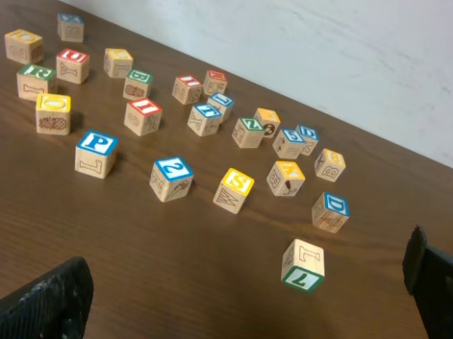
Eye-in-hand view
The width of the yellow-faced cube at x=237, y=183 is 0.028 m.
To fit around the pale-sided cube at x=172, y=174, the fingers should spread 0.045 m.
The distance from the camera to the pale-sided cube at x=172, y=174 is 0.296 m.
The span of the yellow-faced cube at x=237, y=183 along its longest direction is 0.041 m.
